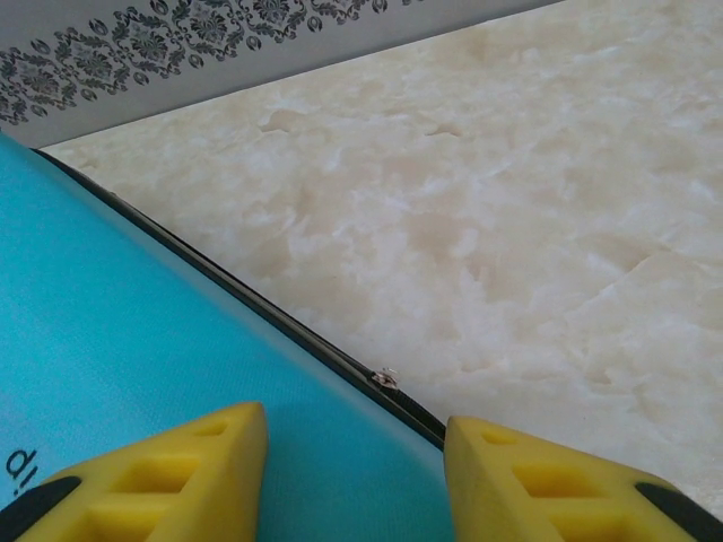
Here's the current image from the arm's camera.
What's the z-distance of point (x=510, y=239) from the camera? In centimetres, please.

It's roughly 31.6 cm from the lens.

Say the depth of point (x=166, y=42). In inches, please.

About 15.8 in.

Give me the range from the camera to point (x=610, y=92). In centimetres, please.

The camera is 34.2 cm from point (x=610, y=92).

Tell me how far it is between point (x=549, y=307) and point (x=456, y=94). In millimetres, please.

Somewhere around 201 mm.

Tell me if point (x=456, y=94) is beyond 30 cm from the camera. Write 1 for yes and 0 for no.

1

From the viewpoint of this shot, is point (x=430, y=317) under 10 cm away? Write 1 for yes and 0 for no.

0

